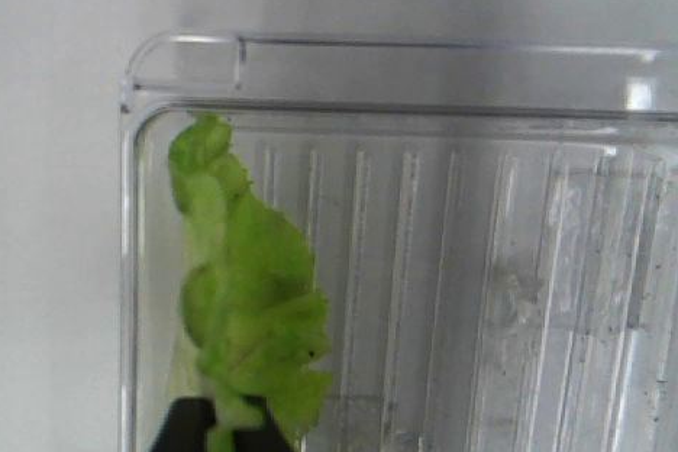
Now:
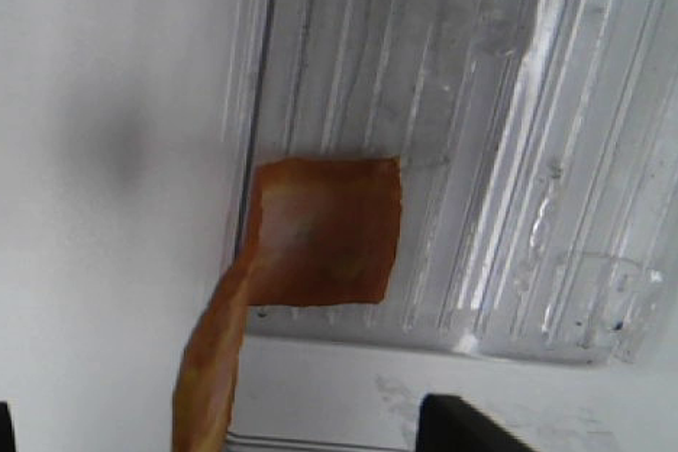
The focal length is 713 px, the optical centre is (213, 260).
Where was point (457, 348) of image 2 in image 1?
out of view
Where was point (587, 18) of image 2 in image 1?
[495, 431]
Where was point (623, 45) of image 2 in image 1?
out of view
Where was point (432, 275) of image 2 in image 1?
out of view
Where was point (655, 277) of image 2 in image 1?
out of view
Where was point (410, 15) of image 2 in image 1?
[316, 439]
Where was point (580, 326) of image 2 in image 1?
out of view
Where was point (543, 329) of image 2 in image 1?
out of view
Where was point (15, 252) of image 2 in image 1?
out of view
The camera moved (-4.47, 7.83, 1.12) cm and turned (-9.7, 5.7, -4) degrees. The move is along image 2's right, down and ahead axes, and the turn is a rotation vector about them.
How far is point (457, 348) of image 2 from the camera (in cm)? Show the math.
In image 1: out of view, so can't triangulate
Estimated depth ~ 21.8 cm
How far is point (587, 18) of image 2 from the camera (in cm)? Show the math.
In image 1: (495, 431)
Lens distortion: small
With the camera's turn undone = (495, 431) rotated by (9.7, -5.7, 4) degrees = (402, 319)
Parallax in y = 319 - 18 = 301 px
Pixels from centre = 319 - 260 = 59 px
Depth = (focal length * move down - pixels from centre * move ahead) / parallax = (713 * 7.83 - 59 * 1.12) / 301 = (5582.79 - 66.08) / 301 = 5516.71 / 301 = 18.3 cm
